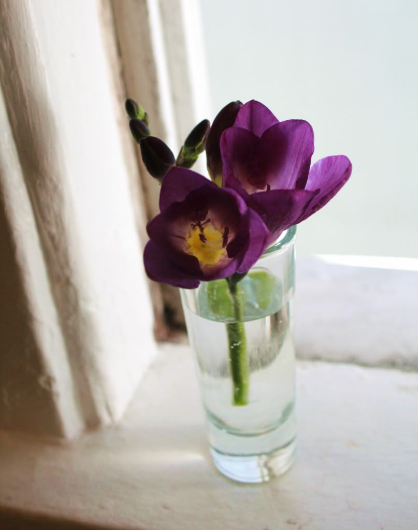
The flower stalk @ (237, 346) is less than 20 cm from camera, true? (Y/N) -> N.
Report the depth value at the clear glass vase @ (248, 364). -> Around 38.4 cm.
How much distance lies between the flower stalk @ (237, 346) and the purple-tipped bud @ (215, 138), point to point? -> Estimated: 8.5 cm.
